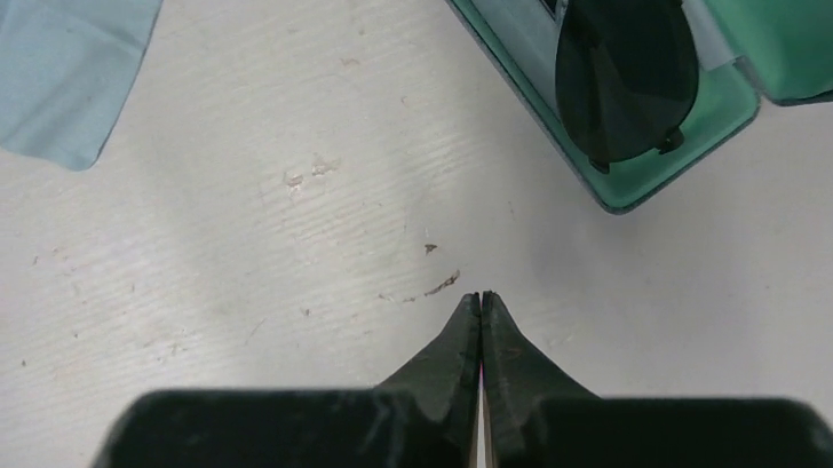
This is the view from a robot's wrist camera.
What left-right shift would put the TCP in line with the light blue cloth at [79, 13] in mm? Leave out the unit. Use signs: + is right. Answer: -150
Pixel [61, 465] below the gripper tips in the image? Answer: yes
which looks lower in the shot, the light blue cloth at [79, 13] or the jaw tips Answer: the jaw tips
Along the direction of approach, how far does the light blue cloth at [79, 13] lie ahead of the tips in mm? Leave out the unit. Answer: 106
